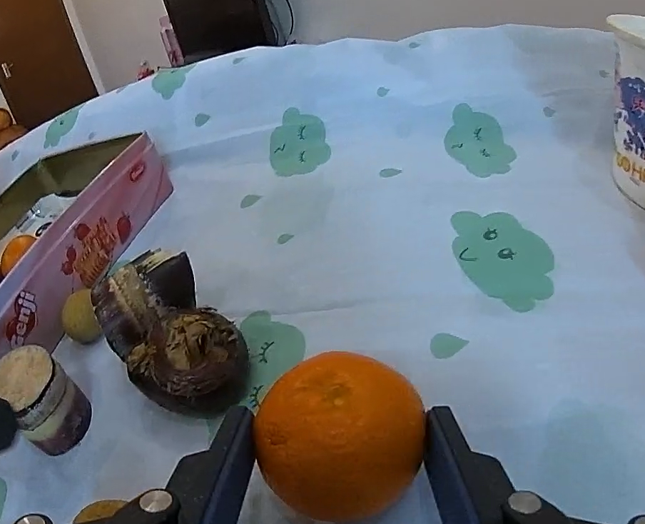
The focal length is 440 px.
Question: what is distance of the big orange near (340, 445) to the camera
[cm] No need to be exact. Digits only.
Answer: 10

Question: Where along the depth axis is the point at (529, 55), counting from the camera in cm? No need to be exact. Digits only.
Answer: 27

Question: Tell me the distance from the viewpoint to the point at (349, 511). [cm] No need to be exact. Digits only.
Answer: 10

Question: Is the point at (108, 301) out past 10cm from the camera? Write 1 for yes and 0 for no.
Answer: 1

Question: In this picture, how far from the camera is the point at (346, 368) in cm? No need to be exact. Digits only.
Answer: 11

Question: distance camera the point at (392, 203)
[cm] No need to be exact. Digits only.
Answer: 23

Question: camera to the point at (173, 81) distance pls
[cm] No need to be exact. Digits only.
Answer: 34

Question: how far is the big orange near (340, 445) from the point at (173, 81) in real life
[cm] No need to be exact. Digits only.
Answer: 34

